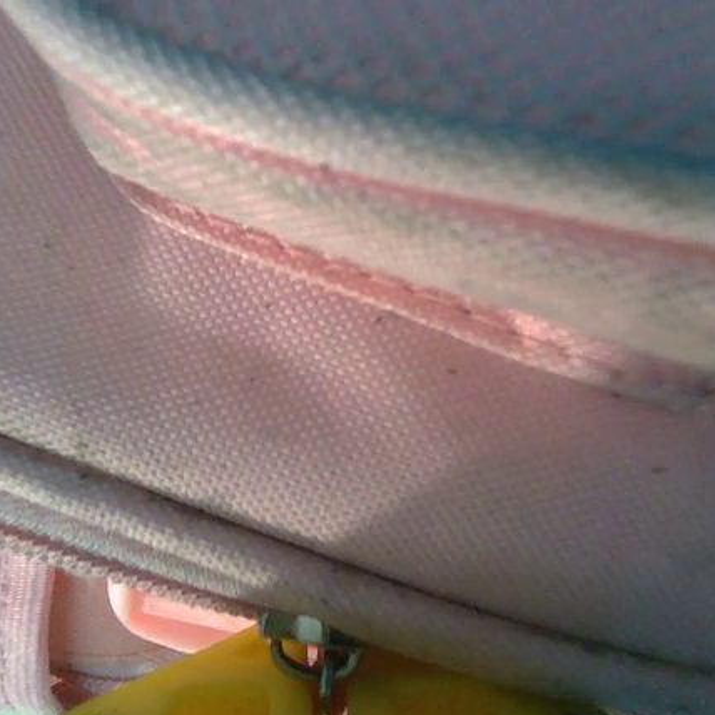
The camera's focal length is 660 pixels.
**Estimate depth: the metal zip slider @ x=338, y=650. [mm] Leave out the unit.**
70

